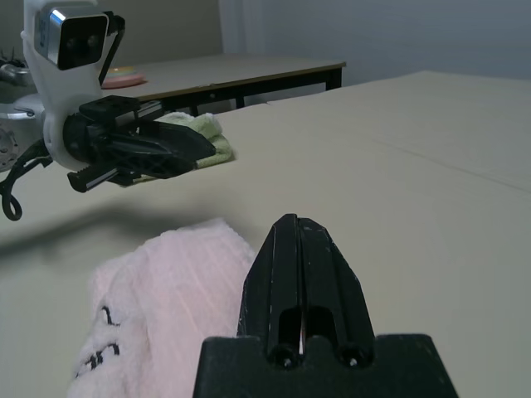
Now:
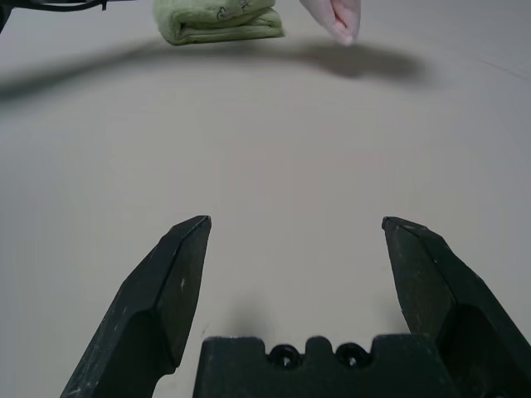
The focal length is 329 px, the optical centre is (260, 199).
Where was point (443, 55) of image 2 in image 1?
[392, 156]
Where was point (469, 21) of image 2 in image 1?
[409, 114]
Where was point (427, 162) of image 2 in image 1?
[394, 303]
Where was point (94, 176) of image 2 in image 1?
out of view
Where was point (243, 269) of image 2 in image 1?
out of view
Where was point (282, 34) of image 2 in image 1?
[233, 157]
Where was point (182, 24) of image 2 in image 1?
hidden
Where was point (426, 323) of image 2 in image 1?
on the gripper
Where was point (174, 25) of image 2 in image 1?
hidden
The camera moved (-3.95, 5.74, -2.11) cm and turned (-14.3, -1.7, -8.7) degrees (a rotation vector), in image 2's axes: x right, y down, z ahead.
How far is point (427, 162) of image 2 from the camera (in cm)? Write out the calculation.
Match in image 1: (394, 303)
Lens distortion: small
Without the rotation = (394, 303) rotated by (14.3, 1.7, 8.7) degrees = (388, 237)
Disparity in y = 237 - 162 = 75 px
Pixels from centre = 237 - 199 = 38 px
Depth = (focal length * move down - pixels from centre * move ahead) / disparity = (329 * 5.74 - 38 * (-2.11)) / 75 = (1888.46 - (-80.18)) / 75 = 1968.64 / 75 = 26.2 cm
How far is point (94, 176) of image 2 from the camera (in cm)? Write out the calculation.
Match in image 1: out of view, so can't triangulate
Depth by eye: about 22.7 cm
